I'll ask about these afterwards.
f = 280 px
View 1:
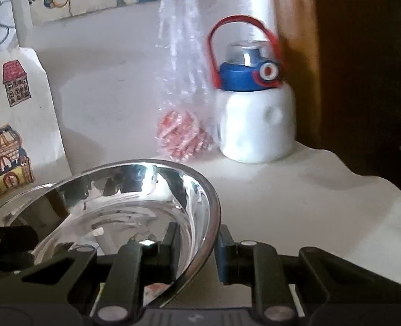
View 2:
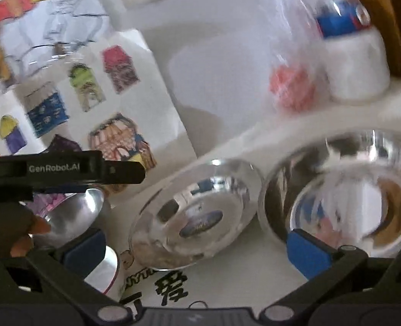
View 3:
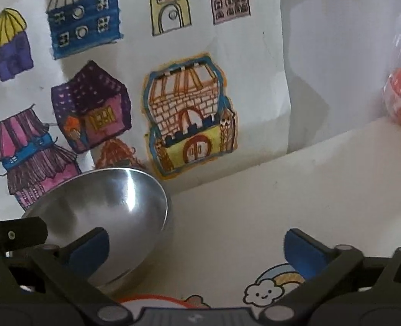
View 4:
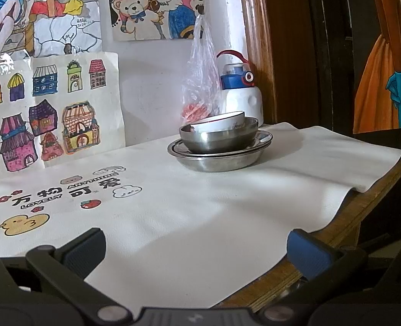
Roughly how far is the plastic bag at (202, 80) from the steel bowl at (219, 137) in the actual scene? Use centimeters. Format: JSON {"value_cm": 25.0}
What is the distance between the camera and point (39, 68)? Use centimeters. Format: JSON {"value_cm": 50.1}
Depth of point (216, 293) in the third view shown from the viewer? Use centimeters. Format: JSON {"value_cm": 18.1}
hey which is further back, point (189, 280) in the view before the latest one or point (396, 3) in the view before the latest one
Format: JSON {"value": "point (396, 3) in the view before the latest one"}
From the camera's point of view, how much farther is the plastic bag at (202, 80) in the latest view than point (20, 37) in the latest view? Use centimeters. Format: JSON {"value_cm": 16.2}
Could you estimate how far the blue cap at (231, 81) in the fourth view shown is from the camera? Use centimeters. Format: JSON {"value_cm": 65.1}
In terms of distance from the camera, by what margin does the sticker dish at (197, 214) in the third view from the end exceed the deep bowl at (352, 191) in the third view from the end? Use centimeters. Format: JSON {"value_cm": 9.6}
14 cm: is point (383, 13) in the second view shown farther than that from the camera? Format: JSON {"value": true}
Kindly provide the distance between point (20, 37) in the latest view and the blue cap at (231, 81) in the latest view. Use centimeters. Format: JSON {"value_cm": 49.1}
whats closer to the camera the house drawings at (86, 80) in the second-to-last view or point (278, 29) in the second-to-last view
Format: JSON {"value": "house drawings at (86, 80) in the second-to-last view"}
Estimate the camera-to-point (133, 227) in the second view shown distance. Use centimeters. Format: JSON {"value_cm": 33.3}
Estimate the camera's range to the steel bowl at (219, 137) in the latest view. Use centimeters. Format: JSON {"value_cm": 42.2}
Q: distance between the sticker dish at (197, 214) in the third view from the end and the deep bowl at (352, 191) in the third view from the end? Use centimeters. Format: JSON {"value_cm": 17.8}
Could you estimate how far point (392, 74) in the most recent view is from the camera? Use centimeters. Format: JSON {"value_cm": 85.5}
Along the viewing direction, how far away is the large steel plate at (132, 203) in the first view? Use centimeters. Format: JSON {"value_cm": 21.1}
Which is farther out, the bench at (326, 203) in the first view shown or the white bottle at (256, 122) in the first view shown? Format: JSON {"value": "white bottle"}
